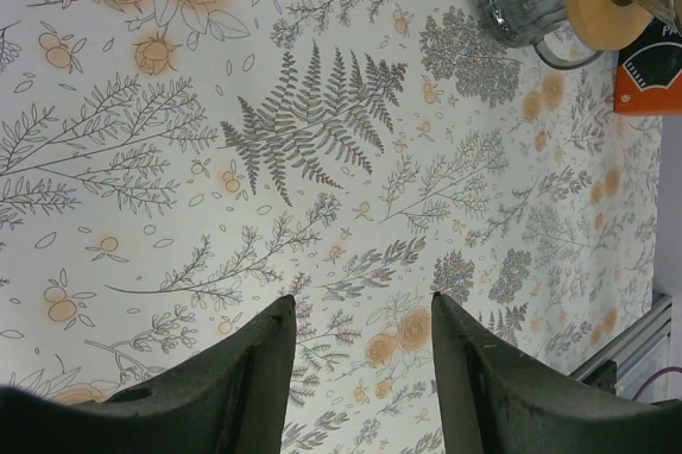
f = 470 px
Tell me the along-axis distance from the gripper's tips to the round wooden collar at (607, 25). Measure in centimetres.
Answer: Approximately 25.2 cm
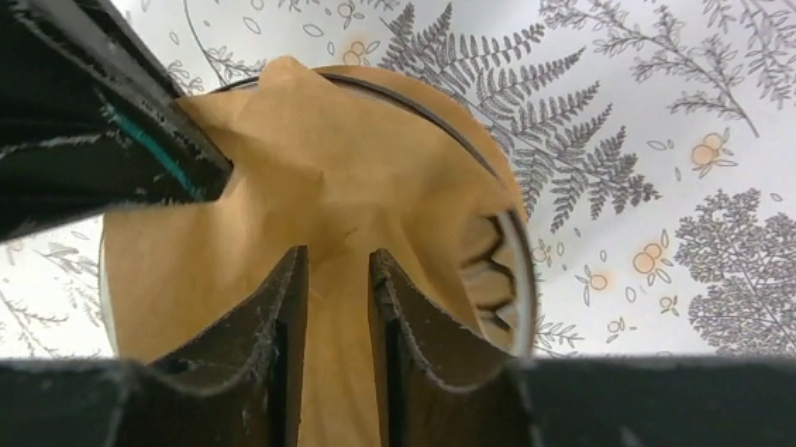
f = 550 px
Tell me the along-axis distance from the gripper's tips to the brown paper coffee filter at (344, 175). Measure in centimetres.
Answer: Approximately 1.3 cm
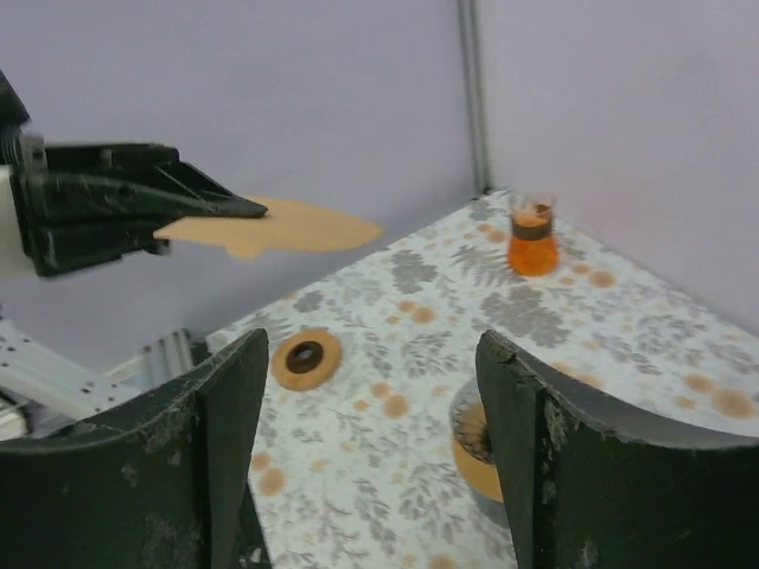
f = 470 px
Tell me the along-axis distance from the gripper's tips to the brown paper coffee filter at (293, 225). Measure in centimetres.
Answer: Approximately 13.2 cm
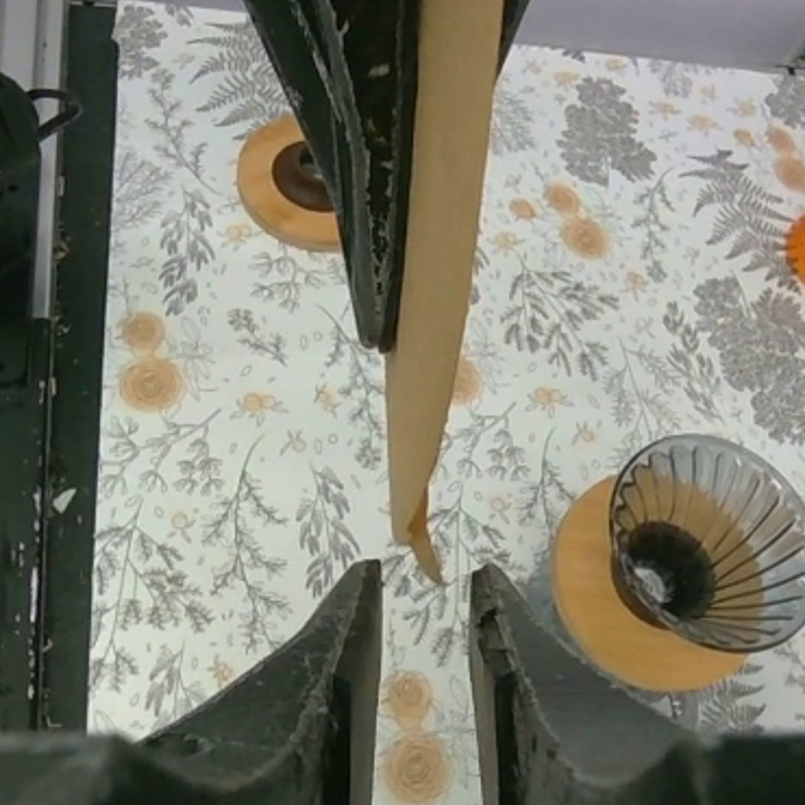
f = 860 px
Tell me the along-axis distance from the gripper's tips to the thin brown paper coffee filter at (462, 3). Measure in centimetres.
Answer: Approximately 3.6 cm
